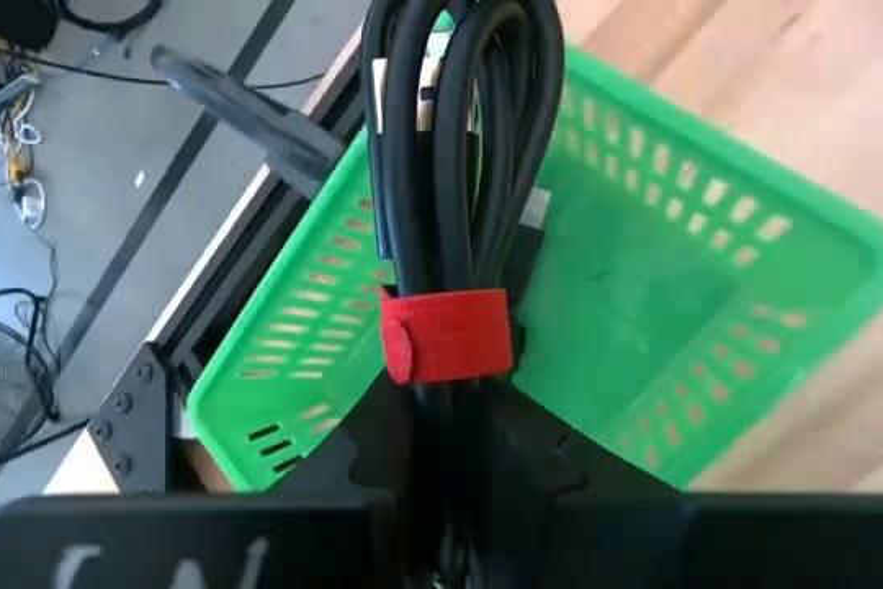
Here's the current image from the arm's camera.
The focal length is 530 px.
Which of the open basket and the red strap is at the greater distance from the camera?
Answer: That's the open basket.
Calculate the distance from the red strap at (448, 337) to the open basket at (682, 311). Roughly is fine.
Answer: Straight line: 10 centimetres.
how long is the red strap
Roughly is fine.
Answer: It's about 2 centimetres long.
